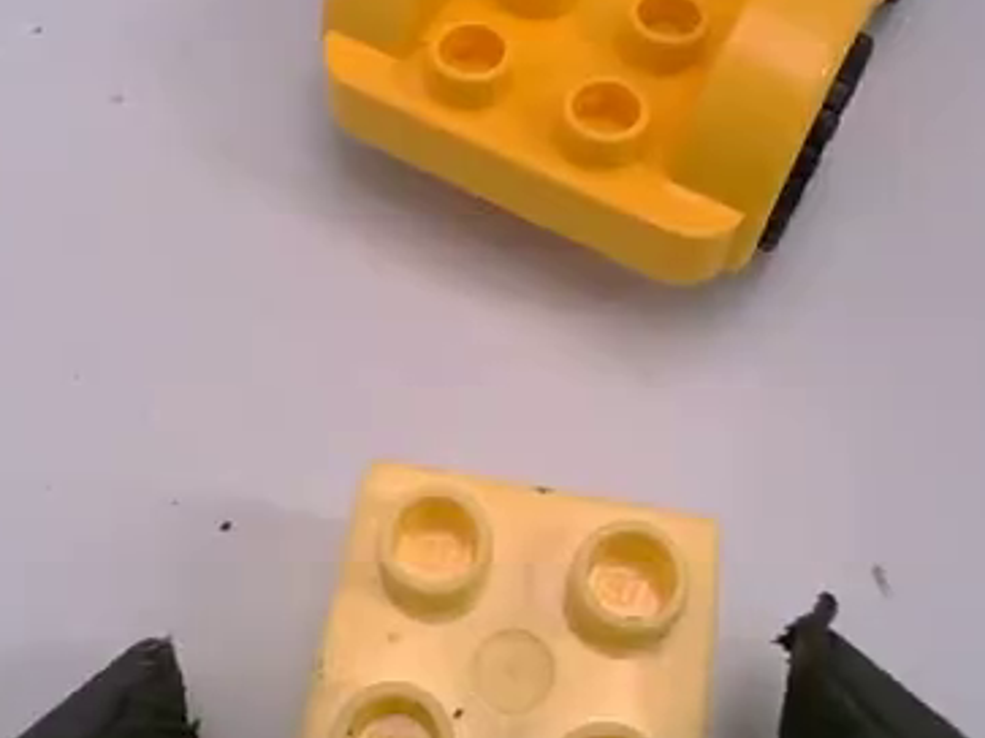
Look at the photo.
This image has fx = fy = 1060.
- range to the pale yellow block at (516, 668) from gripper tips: 1.1 centimetres.
